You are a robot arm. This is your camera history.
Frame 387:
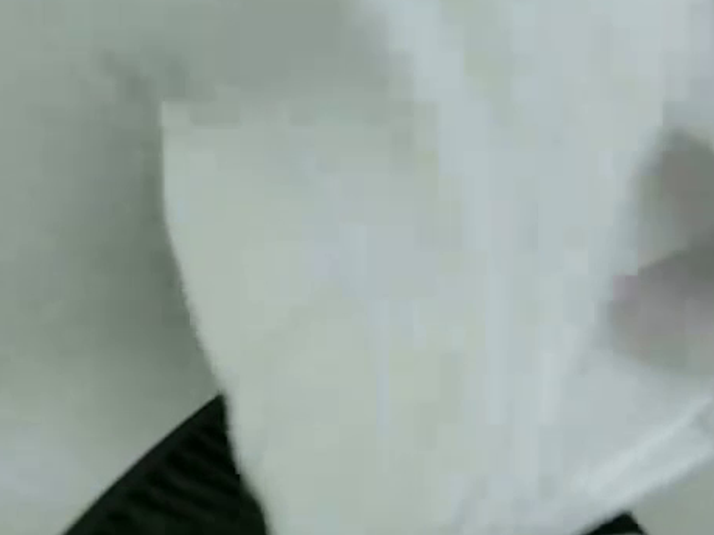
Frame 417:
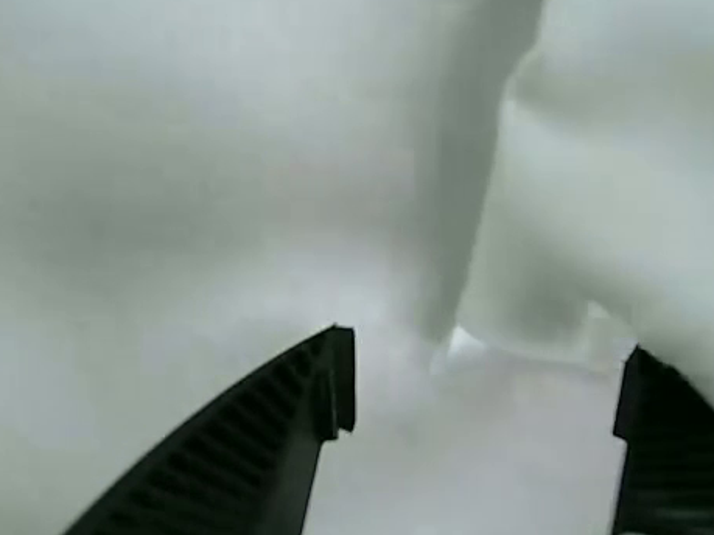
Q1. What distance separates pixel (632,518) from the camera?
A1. 82 mm

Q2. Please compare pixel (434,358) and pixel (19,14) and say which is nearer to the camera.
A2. pixel (19,14)

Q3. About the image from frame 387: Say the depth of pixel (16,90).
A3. 97 mm

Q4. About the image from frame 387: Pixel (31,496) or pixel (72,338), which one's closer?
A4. pixel (72,338)

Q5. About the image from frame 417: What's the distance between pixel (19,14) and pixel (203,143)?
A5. 38 mm

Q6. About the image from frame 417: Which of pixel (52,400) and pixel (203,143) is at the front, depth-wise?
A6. pixel (203,143)

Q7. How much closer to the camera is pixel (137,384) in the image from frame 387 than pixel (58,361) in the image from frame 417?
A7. 36 mm

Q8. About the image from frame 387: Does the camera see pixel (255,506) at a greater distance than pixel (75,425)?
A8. no

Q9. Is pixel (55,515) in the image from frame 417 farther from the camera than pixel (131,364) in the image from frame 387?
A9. yes

